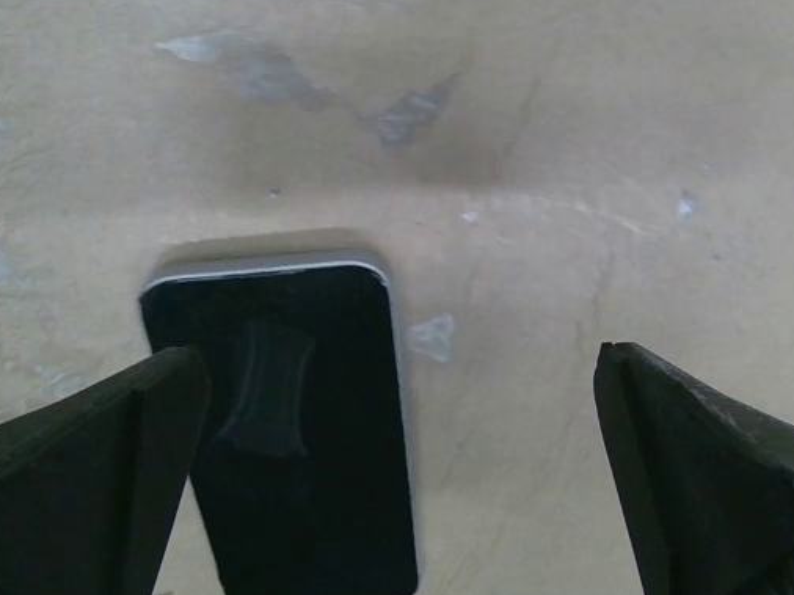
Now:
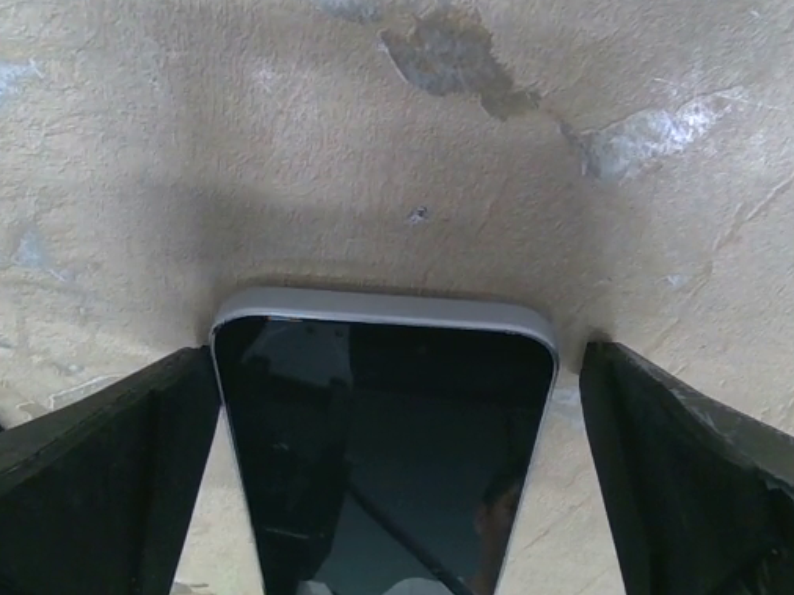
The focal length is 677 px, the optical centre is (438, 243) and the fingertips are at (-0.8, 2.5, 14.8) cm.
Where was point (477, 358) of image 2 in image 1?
[331, 291]
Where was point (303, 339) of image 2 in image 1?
[203, 297]
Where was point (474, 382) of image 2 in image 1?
[334, 312]
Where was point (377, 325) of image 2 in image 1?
[256, 277]
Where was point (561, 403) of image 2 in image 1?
[421, 339]
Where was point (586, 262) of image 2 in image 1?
[398, 211]
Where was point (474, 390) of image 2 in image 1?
[336, 320]
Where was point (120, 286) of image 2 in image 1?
[68, 287]
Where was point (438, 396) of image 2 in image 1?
[312, 330]
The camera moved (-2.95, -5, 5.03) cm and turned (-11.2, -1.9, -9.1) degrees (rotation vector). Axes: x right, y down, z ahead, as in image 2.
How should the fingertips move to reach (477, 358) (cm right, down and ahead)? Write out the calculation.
Same point in image 1: (331, 291)
Lens distortion: small
With the camera's turn undone = (331, 291) rotated by (11.2, 1.9, 9.1) degrees = (357, 143)
Shift in y = 143 − 358 = -215 px
Pixels from centre = 143 − 243 = -100 px
Depth = (focal length × move down − pixels from centre × move ahead) ÷ shift = (677 × (-5) − (-100) × 5.03) ÷ (-215) = (-3385 − (-503)) ÷ (-215) = -2882 ÷ (-215) = 13.4 cm
Right of the camera = (x − centre x) × depth ÷ focal length = (477 − 438) × 13.4 ÷ 677 = 0.8 cm
Down from the camera = (y − centre y) × depth ÷ focal length = (358 − 243) × 13.4 ÷ 677 = 2.3 cm
From the fingertips = (right, down, depth) − fingertips = (0.8, 2.3, 13.4) − (-0.8, 2.5, 14.8) = (1.6, -0.2, -1.4) cm
Would closing now pinch that exact spot? maybe
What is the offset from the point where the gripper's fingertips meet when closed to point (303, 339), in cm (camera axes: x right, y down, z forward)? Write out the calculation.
Same point in image 1: (203, 297)
Lens distortion: small
With the camera's turn undone = (203, 297) rotated by (11.2, 1.9, 9.1) degrees = (231, 129)
Shift in y = 129 − 339 = -210 px
Pixels from centre = 129 − 243 = -114 px
Depth = (focal length × move down − pixels from centre × move ahead) ÷ shift = (677 × (-5) − (-114) × 5.03) ÷ (-210) = (-3385 − (-573.42)) ÷ (-210) = -2811.58 ÷ (-210) = 13.4 cm
Right of the camera = (x − centre x) × depth ÷ focal length = (303 − 438) × 13.4 ÷ 677 = -2.7 cm
Down from the camera = (y − centre y) × depth ÷ focal length = (339 − 243) × 13.4 ÷ 677 = 1.9 cm
From the fingertips = (right, down, depth) − fingertips = (-2.7, 1.9, 13.4) − (-0.8, 2.5, 14.8) = (-1.9, -0.6, -1.4) cm
Would closing now pinch that exact spot? maybe
